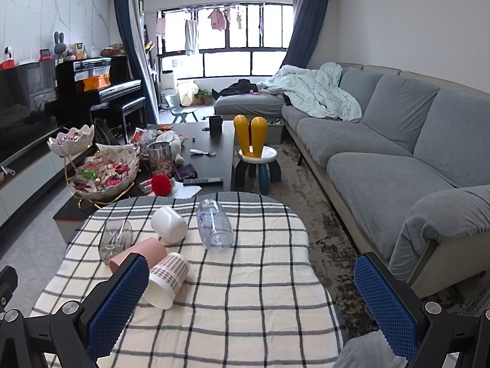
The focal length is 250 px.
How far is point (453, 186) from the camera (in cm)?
90.3
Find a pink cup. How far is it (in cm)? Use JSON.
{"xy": [150, 247], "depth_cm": 43.4}
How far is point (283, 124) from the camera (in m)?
2.477
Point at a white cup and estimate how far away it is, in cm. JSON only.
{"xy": [168, 224], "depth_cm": 50.2}
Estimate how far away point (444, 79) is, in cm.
120.0
